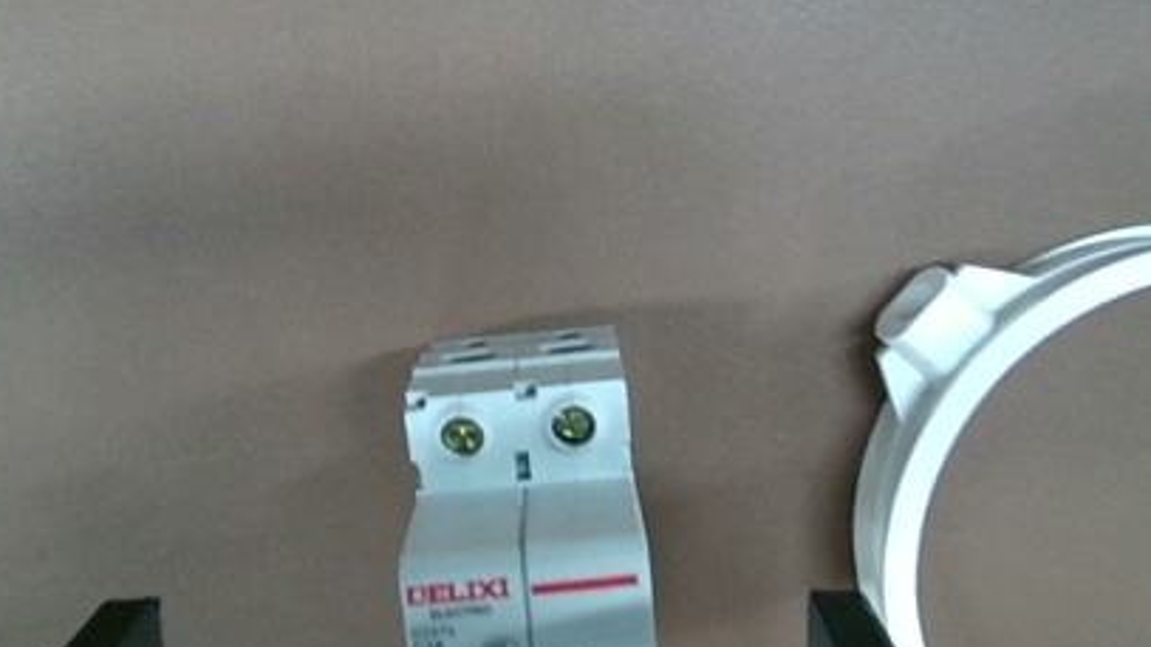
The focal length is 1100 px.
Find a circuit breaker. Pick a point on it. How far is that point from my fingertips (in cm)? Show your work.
Where the fingertips would meet: at (486, 614), depth ≈ 16.4 cm
Circuit breaker: at (524, 563), depth ≈ 15.8 cm
Ahead = object depth - fingertip depth = 15.8 - 16.4 = -0.6 cm
Right of the fingertips ≈ 0.6 cm
Down from the fingertips ≈ -0.9 cm
Straight-line distance = √(ahead² + right² + down²) = √((-0.6)² + 0.6² + (-0.9)²) = 1.2 cm
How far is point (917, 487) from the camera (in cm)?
19.7
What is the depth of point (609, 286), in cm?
21.0
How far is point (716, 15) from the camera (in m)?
0.201
